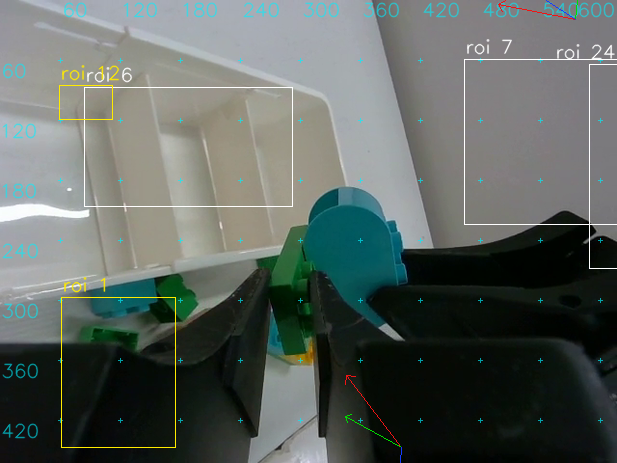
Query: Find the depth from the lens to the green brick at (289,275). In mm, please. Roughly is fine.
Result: The photo places the green brick at (289,275) at a depth of 142 millimetres.
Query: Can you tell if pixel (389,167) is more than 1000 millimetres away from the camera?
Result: Nope.
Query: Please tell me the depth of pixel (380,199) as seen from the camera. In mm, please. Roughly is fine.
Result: Pixel (380,199) appears at a camera distance of 615 millimetres.
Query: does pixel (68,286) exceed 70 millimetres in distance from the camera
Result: Yep.
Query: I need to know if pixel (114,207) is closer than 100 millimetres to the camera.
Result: Nope.
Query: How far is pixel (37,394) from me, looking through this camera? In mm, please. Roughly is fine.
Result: From where the picture was taken, pixel (37,394) is about 30 millimetres away.
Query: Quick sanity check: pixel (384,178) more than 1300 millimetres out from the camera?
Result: Nope.
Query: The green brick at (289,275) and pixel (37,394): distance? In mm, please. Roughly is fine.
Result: As the crow flies, the green brick at (289,275) to pixel (37,394) is 113 millimetres.
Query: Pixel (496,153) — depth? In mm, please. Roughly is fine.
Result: From the lens, pixel (496,153) is about 699 millimetres away.
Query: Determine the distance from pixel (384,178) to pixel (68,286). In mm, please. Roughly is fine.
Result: A string stretched from pixel (384,178) to pixel (68,286) would measure 541 millimetres.
